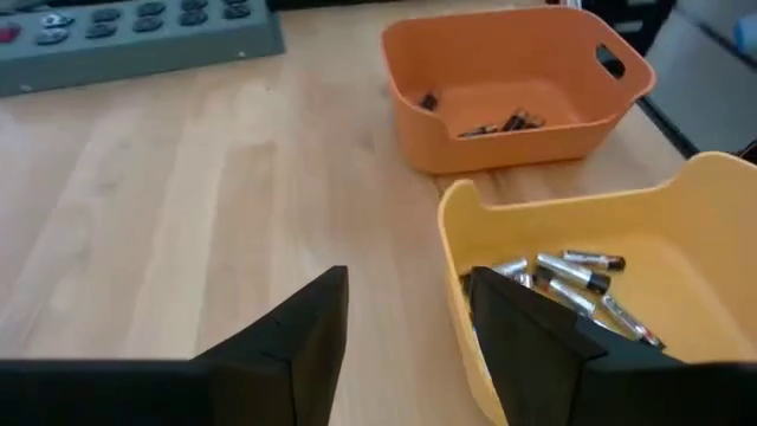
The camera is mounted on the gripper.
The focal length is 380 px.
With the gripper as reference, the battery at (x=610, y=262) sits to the right.
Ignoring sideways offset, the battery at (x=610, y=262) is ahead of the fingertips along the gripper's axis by 15.3 centimeters.
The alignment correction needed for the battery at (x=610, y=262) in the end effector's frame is 15.6 centimeters to the right and 7.0 centimeters down.
